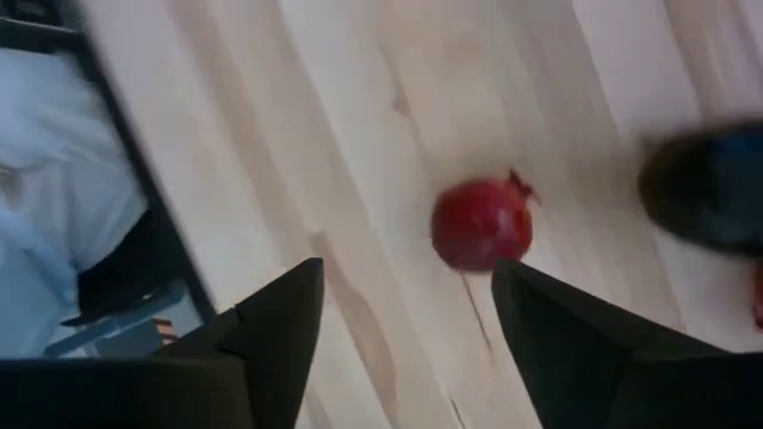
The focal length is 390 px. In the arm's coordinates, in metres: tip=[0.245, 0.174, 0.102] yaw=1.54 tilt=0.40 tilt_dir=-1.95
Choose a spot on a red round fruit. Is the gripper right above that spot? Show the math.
Red round fruit: at (479, 224)
Spot straight below the gripper: (464, 217)
Error right in the picture ≈ 0.007 m
Error up in the picture ≈ -0.003 m
Picture right, in the arm's axes = (cos(yaw), sin(yaw)) = (cos(1.54), sin(1.54)) = (0.031, 1.000)
Picture up, in the arm's axes = (-sin(yaw), cos(yaw)) = (-1.000, 0.031)
Move = error right · picture right + error up · picture up = 0.007 · (0.031, 1.000) + (-0.003) · (-1.000, 0.031) = (0.003, 0.007) m
New position = tip + move = (0.245, 0.174) + (0.003, 0.007) = (0.248, 0.181) m
Distance to move = √(0.003² + 0.007²) = 0.008 m
Lined up (within 0.02 m)? 0.008 < 0.02, so yes
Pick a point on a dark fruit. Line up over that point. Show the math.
Dark fruit: at (705, 190)
Spot straight below the gripper: (464, 217)
Error right in the picture ≈ 0.087 m
Error up in the picture ≈ 0.019 m
Picture right, in the arm's axes = (cos(yaw), sin(yaw)) = (cos(1.54), sin(1.54)) = (0.031, 1.000)
Picture up, in the arm's axes = (-sin(yaw), cos(yaw)) = (-1.000, 0.031)
Move = error right · picture right + error up · picture up = 0.087 · (0.031, 1.000) + 0.019 · (-1.000, 0.031) = (-0.016, 0.088) m
New position = tip + move = (0.245, 0.174) + (-0.016, 0.088) = (0.229, 0.262) m
Distance to move = √((-0.016)² + 0.088²) = 0.089 m
Lined up before moving (within 0.02 m)? 0.089 ≥ 0.02, so no
